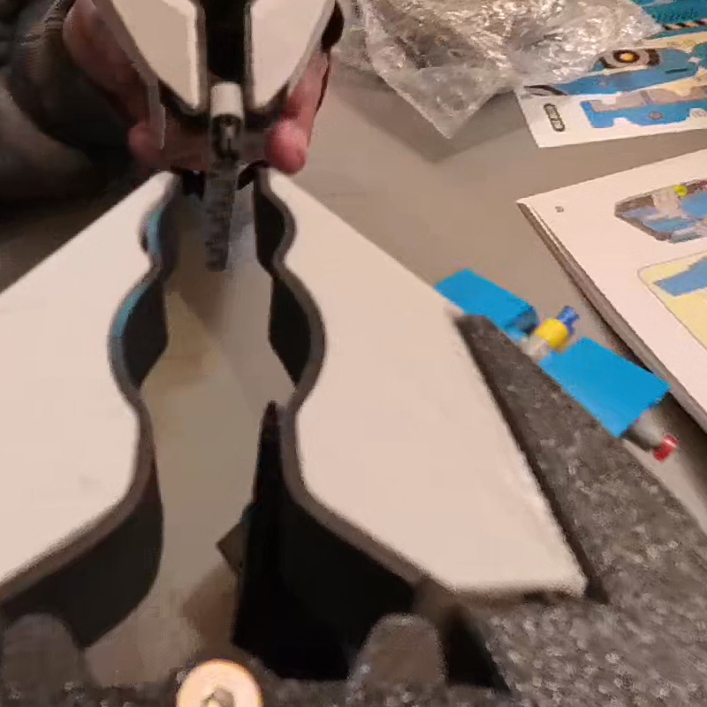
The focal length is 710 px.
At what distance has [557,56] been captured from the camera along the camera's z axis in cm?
33.2

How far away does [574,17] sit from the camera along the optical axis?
339mm

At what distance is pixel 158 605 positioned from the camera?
0.745 ft

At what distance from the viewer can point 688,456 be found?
0.252 m

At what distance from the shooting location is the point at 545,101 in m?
0.352
